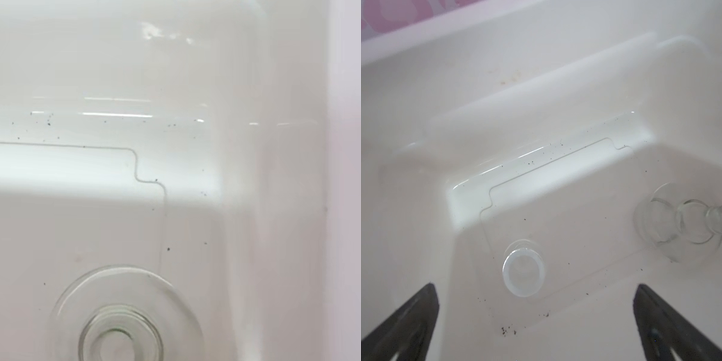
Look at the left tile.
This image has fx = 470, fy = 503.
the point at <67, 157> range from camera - 304 mm
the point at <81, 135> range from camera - 308 mm
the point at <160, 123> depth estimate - 312 mm
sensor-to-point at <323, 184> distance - 127 mm
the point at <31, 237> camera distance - 288 mm
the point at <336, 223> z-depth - 121 mm
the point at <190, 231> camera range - 294 mm
